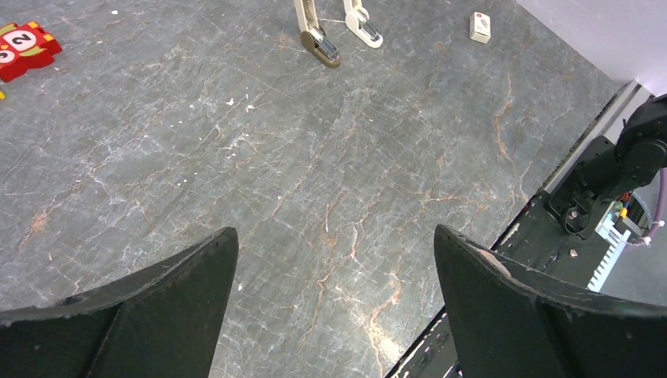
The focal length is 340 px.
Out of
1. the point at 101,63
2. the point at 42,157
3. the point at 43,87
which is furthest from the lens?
the point at 101,63

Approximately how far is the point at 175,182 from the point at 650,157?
0.533 m

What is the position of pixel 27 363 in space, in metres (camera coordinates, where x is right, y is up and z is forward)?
(-0.048, -0.027, 0.052)

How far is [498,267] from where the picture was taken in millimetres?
95

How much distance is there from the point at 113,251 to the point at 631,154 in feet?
1.890

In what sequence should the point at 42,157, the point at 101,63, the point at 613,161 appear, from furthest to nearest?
1. the point at 613,161
2. the point at 101,63
3. the point at 42,157

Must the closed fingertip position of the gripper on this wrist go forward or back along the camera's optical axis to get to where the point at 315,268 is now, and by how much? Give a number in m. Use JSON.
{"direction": "forward", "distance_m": 0.213}

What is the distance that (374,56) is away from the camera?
513 millimetres

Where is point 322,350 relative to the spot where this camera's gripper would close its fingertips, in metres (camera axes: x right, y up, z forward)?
(-0.014, -0.138, 0.180)

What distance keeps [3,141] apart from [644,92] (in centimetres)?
96.9

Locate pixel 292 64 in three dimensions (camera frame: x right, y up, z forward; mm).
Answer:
(-65, 173, 471)

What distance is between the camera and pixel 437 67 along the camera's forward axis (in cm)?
53.5

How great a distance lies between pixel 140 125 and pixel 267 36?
0.216 metres

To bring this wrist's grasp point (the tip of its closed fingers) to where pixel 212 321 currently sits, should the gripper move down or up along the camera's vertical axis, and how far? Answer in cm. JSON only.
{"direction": "down", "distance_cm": 2.7}

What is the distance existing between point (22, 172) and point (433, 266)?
1.451 ft

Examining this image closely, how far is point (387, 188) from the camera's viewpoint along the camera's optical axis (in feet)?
1.385

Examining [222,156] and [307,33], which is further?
[307,33]

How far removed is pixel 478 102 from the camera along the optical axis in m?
0.522

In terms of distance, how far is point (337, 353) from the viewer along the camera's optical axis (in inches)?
13.06

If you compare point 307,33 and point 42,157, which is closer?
point 42,157

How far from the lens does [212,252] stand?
0.118 meters

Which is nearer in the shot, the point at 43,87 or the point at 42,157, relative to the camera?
the point at 42,157

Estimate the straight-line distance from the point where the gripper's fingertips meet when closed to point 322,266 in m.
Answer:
0.224

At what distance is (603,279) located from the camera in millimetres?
433

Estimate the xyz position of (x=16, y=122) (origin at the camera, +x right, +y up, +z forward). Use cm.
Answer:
(-34.0, 7.1, 35.6)

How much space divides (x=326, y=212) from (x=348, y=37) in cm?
29.0

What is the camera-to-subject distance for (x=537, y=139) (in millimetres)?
517
